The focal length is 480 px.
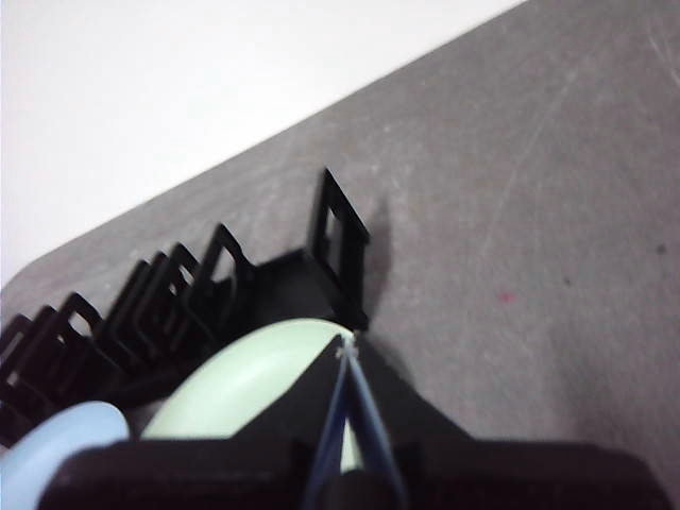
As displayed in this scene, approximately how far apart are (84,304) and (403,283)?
33.9 centimetres

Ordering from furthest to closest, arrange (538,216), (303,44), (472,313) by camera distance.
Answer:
1. (303,44)
2. (538,216)
3. (472,313)

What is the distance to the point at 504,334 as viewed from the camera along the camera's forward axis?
0.286 m

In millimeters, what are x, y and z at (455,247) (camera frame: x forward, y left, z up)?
(364, -81, 5)

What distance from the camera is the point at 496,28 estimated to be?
64.9 centimetres

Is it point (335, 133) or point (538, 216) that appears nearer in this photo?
point (538, 216)

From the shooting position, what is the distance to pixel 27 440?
1.420 ft

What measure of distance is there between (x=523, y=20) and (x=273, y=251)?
441 millimetres

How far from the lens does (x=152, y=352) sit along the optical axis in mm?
395

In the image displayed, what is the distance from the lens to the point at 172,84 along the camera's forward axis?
2.517ft

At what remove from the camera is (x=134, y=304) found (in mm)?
397

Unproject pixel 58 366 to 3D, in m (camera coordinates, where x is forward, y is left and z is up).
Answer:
(0.457, 0.274, -0.107)

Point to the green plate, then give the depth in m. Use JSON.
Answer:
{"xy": [250, 384], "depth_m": 0.318}

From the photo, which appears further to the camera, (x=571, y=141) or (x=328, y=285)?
(x=571, y=141)

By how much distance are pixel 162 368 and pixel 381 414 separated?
357 mm

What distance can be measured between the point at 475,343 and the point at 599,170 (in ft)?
0.535

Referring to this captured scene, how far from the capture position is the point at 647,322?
0.809ft

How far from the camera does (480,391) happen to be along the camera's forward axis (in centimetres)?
26.6
